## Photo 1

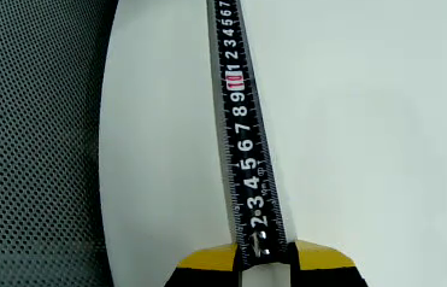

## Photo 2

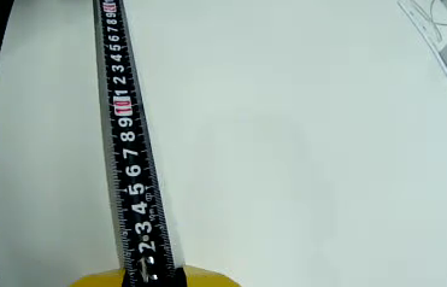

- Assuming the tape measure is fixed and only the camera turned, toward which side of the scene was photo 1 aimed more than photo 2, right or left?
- Left.
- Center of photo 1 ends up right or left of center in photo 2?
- Left.
